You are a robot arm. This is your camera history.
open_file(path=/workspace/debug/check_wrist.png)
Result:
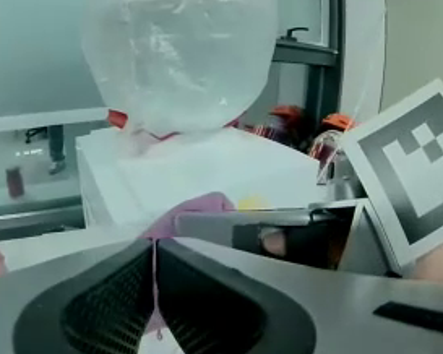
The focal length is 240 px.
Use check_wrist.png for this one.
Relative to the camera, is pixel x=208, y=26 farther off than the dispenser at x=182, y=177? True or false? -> False
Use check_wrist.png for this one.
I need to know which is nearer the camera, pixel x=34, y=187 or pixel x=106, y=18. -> I'd say pixel x=106, y=18.
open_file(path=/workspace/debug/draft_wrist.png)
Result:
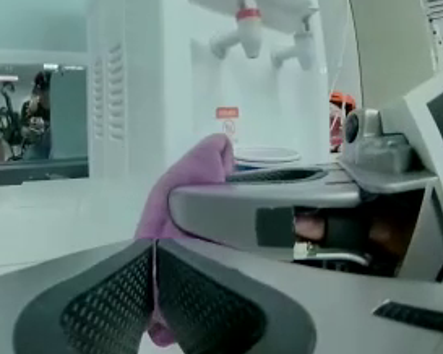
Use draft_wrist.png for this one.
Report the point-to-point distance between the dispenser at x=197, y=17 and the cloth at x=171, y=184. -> About 180 millimetres, straight-line.
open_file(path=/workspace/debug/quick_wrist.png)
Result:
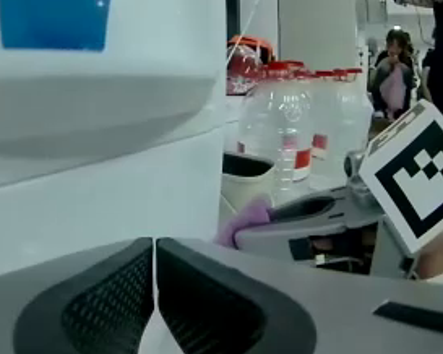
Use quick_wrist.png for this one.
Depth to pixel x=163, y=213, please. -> Close to 196 millimetres.
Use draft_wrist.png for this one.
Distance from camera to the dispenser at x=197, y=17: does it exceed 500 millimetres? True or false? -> False
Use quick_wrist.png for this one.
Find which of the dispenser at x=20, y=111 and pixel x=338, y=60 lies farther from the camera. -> That would be pixel x=338, y=60.
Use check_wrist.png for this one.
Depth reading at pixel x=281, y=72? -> Approximately 1675 millimetres.
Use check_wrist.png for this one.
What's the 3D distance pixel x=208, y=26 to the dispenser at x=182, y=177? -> I get 156 millimetres.
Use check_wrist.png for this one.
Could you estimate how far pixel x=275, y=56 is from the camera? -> Around 1091 millimetres.
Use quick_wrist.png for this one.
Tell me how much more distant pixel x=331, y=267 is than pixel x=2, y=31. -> Roughly 130 millimetres farther from the camera.
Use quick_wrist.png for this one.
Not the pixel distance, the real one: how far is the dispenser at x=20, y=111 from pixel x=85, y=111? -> Roughly 30 millimetres in a straight line.
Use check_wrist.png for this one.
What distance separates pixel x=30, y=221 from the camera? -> Maybe 696 millimetres.
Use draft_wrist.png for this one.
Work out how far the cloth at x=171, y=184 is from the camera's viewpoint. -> It's about 155 millimetres away.
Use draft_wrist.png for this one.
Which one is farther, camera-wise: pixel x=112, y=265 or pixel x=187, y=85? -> Pixel x=187, y=85.
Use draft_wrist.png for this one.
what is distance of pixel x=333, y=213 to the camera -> Estimated at 112 millimetres.
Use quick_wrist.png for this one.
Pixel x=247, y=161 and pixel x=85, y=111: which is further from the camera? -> Pixel x=247, y=161, it's more distant.
